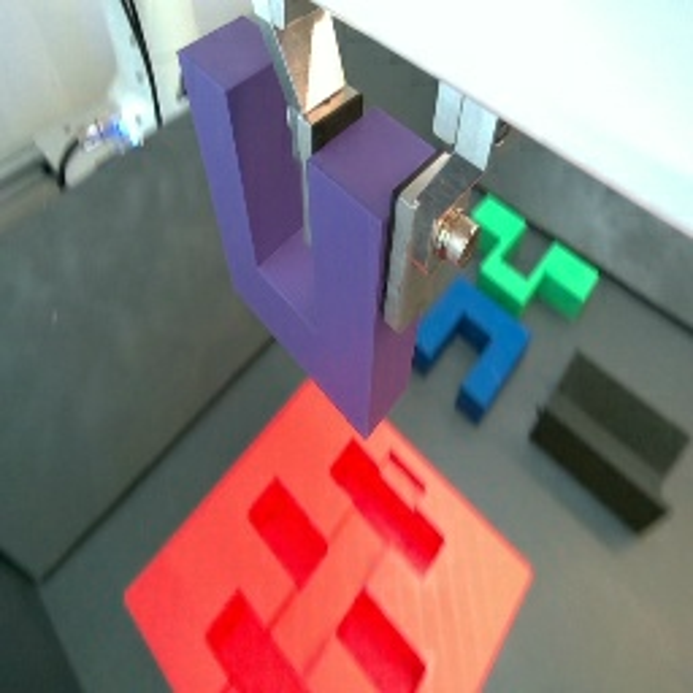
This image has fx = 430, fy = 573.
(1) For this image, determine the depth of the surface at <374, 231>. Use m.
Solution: Roughly 0.127 m.
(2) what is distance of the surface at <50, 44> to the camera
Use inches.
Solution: Roughly 27.8 in.
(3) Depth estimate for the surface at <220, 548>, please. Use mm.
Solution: Roughly 344 mm.
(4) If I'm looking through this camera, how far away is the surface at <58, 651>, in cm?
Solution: Roughly 35.1 cm.
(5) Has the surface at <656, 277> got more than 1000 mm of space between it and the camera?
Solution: No.
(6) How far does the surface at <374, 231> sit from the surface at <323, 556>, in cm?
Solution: Roughly 30.8 cm.
